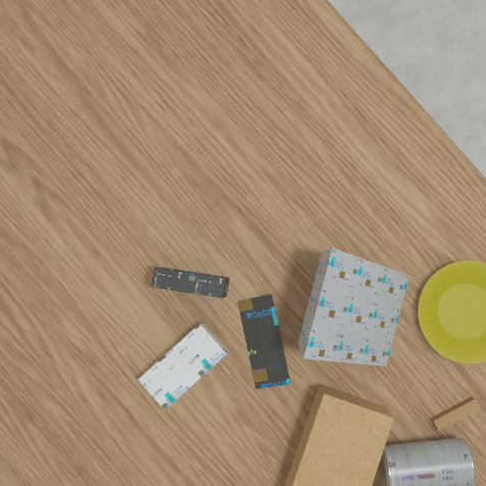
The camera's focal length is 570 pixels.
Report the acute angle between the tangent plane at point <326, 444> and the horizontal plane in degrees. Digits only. 0
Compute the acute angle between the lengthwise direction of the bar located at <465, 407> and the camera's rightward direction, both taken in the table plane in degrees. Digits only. 27
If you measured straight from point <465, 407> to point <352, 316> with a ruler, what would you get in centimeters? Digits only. 23
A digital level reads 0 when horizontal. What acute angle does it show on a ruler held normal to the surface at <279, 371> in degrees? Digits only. 70
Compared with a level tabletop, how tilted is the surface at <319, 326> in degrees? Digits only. 50
